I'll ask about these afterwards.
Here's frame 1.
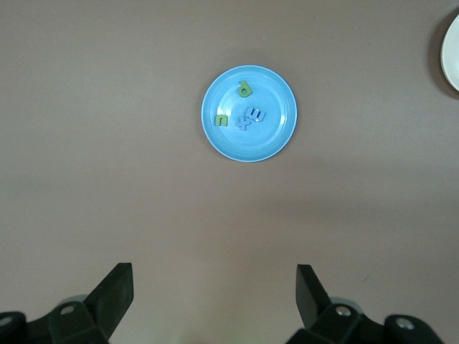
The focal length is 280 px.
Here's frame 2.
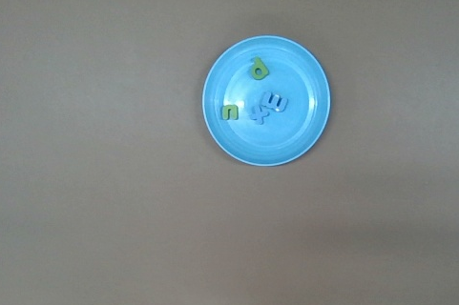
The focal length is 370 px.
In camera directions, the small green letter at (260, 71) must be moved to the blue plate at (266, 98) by 1 cm right, 4 cm down and 1 cm forward.
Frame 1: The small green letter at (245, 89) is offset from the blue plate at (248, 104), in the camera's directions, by 1 cm left, 3 cm up and 1 cm back.
